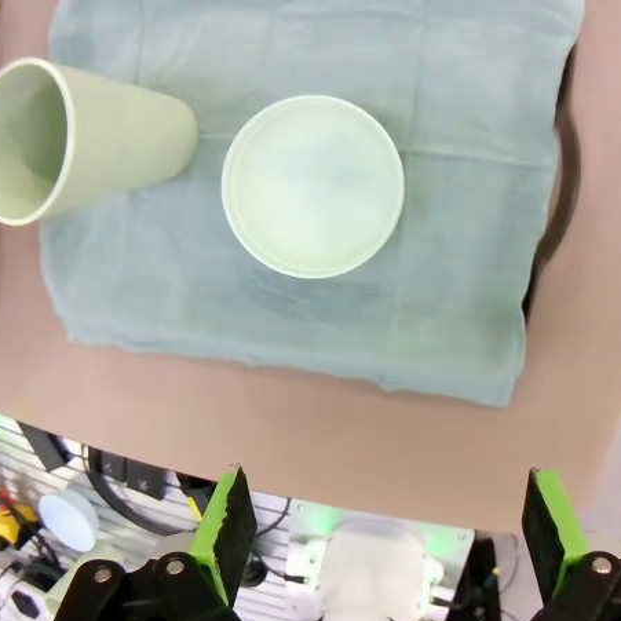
Can you tell whether the pale green bowl at pixel 314,186 is broader than 10 inches?
[a] Yes
[b] No
Answer: [b] No
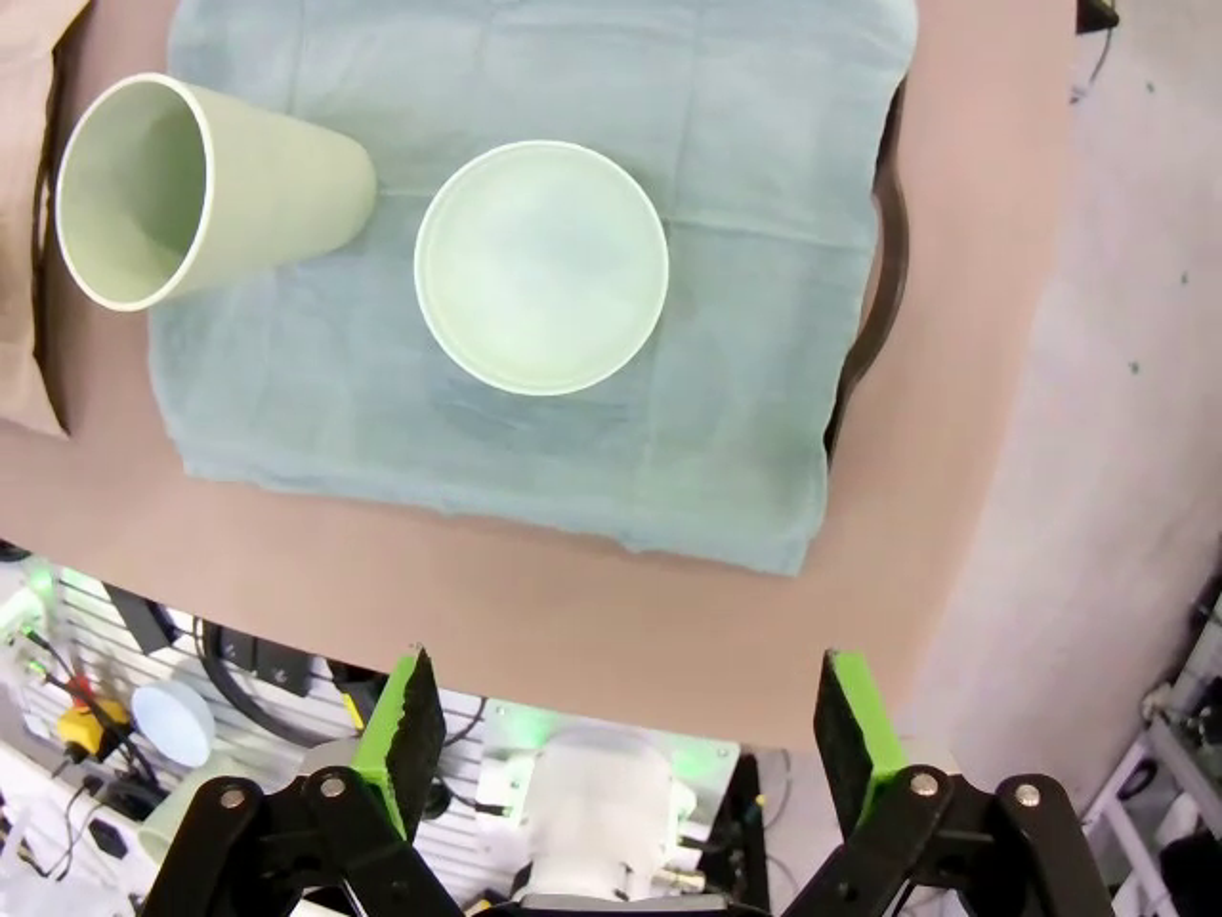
Can you tell whether the green bowl at pixel 541,266 is broader than 6 inches?
[a] No
[b] Yes
Answer: [a] No
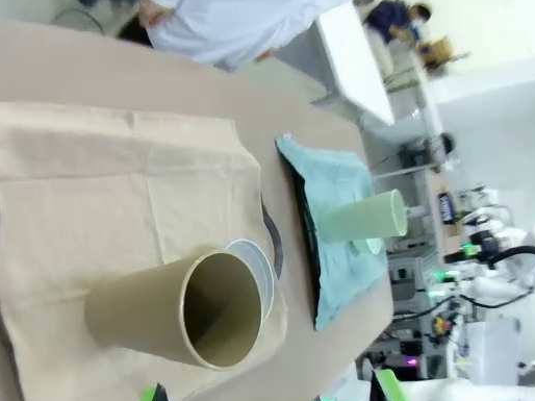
Can you tell whether the tan cup at pixel 176,309 is broader than 4 inches?
[a] No
[b] Yes
Answer: [a] No
